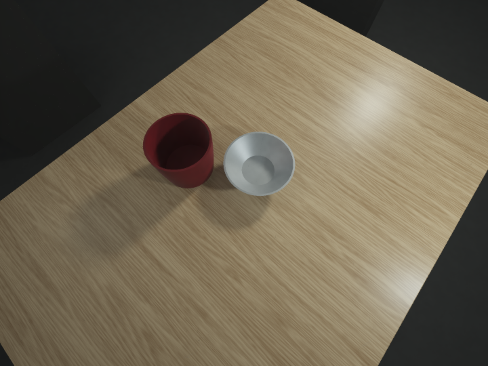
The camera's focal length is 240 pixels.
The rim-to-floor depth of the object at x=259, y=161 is 1.6 inches.
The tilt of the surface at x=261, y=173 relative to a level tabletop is 0 deg.
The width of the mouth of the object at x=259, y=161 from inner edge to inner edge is 5.9 inches.
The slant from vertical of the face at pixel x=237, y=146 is 40 deg.
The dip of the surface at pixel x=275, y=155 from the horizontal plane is 48 deg.
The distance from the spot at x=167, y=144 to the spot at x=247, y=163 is 7.6 inches.
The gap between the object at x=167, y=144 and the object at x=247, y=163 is 0.9 inches.
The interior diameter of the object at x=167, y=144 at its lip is 5.0 inches.
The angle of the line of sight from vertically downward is 22 deg.
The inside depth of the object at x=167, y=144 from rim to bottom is 4.2 inches.
